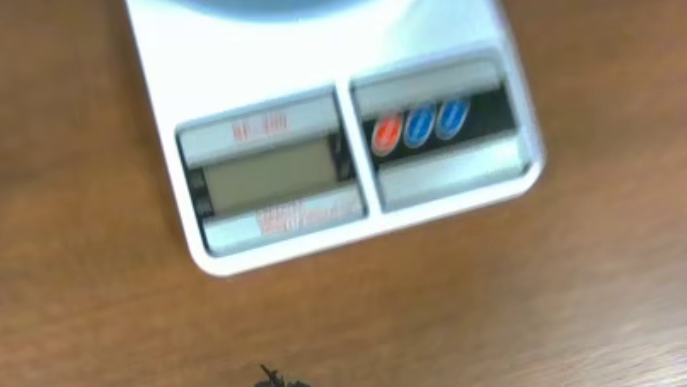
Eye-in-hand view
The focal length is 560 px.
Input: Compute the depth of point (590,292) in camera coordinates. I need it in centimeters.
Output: 25.4
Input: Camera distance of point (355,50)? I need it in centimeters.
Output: 23.7
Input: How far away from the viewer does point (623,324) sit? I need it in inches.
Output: 10.0
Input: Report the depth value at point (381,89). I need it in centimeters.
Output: 23.7
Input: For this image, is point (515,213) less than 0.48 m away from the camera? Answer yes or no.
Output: yes
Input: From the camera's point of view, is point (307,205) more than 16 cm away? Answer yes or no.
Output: yes
